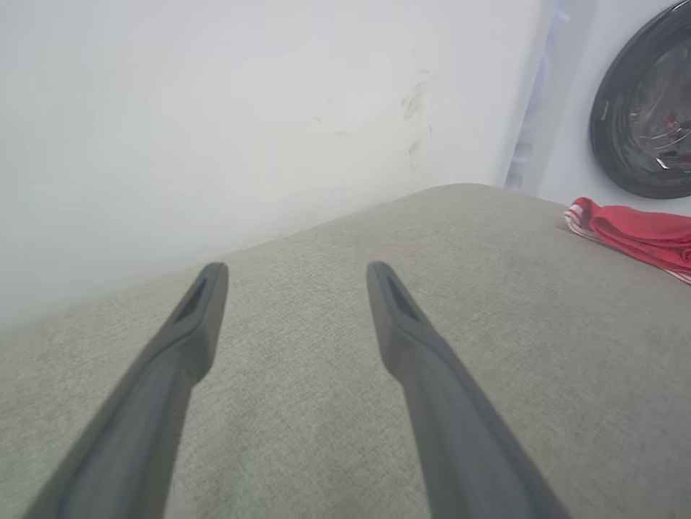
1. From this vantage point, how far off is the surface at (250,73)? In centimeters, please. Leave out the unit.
45.6
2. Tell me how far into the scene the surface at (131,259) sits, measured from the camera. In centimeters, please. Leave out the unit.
43.7
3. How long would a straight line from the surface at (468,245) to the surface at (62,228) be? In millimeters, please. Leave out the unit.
456
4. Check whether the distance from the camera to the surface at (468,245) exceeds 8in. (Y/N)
Y
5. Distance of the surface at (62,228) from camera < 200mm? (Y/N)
N
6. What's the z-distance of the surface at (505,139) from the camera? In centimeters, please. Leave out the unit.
100.4
